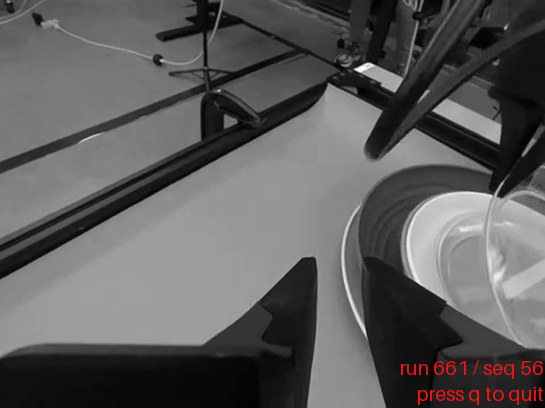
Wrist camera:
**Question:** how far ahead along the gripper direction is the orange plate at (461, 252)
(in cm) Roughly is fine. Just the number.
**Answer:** 19

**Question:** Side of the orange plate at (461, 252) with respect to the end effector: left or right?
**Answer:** right

